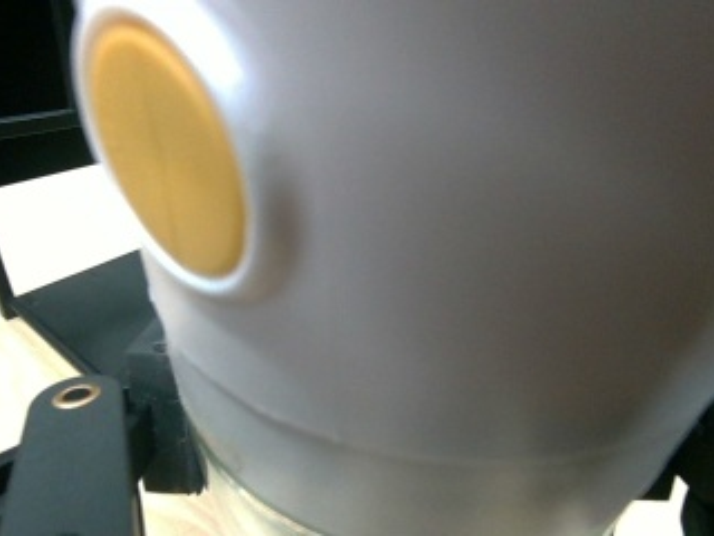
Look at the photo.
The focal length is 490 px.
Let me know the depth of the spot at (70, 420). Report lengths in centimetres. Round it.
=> 6
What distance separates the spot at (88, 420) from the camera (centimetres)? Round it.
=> 6
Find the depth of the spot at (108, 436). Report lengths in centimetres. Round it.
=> 6
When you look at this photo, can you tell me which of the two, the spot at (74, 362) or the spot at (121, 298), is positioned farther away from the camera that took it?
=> spot at (121, 298)
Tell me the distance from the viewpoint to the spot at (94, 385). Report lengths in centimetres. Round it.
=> 7
